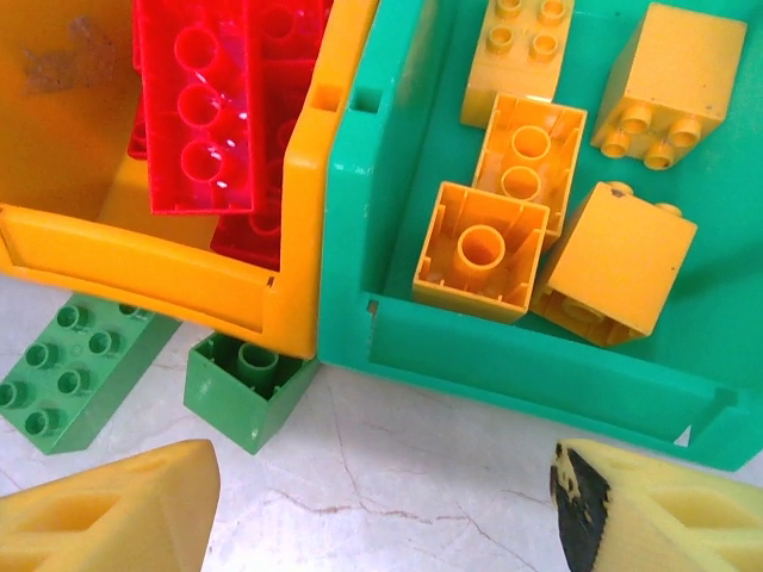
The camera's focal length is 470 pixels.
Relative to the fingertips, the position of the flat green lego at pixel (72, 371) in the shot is higher.
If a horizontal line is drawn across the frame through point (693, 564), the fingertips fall above it.
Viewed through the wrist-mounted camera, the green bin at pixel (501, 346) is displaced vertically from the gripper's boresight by 0.3 cm up.
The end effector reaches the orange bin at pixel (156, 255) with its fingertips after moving 6.7 cm to the left, 2.0 cm up and 6.0 cm forward.
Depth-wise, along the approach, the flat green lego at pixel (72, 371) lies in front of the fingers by 5.9 cm.
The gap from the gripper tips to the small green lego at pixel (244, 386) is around 6.4 cm.
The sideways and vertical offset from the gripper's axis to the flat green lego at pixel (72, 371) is 10.4 cm to the left and 2.1 cm down.
